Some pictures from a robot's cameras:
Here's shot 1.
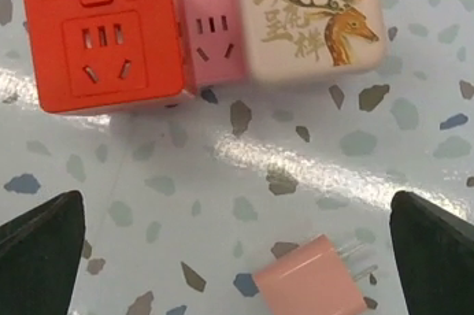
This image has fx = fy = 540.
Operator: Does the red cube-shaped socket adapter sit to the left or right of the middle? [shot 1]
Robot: left
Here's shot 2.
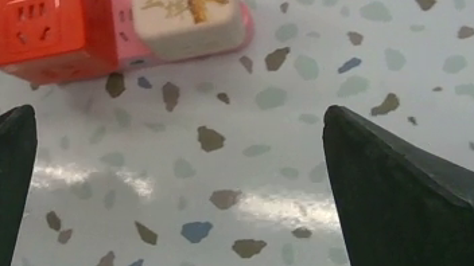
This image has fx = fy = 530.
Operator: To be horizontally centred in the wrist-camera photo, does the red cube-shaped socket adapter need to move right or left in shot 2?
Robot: right
